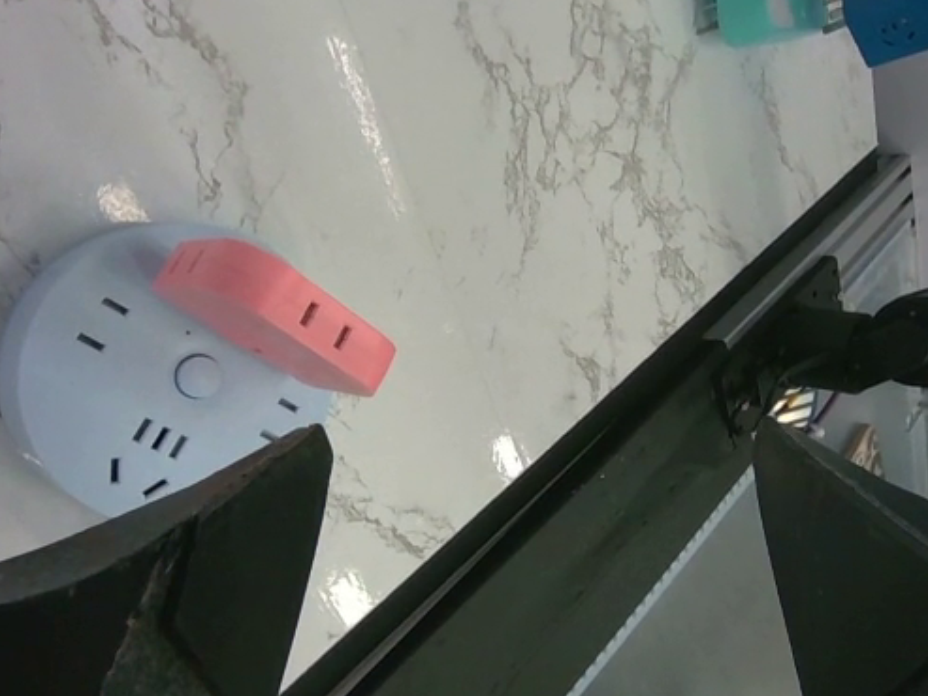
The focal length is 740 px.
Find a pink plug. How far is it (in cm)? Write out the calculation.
Location: (232, 286)
Endpoints: (176, 250), (380, 378)
Apparent size = sqrt((380 - 176)^2 + (378 - 250)^2) = 241 px
True size: about 6.8 cm
Depth = focal length * true size / apparent size = 740 * 6.8 / 241 = 20.9 cm
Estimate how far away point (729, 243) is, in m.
0.528
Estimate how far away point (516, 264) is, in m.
0.381
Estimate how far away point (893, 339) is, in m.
0.496
